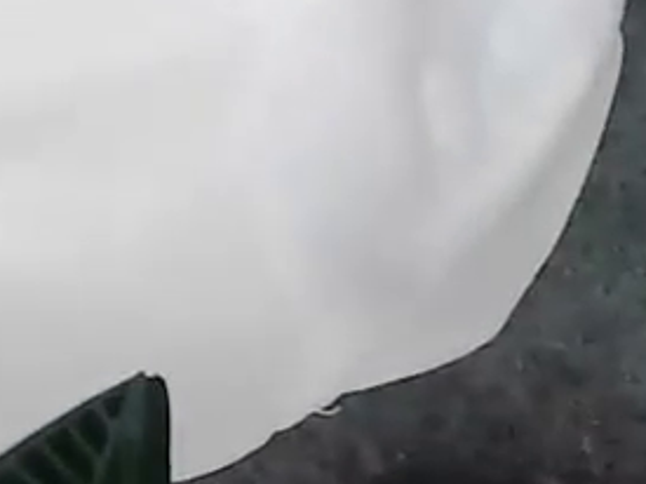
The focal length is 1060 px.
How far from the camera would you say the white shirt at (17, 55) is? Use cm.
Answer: Approx. 16.4cm
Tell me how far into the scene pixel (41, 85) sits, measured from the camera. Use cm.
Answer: Approx. 16.6cm
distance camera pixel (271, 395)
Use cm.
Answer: Approx. 19.6cm
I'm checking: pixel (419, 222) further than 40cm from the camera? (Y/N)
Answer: N
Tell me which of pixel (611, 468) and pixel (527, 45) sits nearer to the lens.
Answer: Pixel (527, 45)
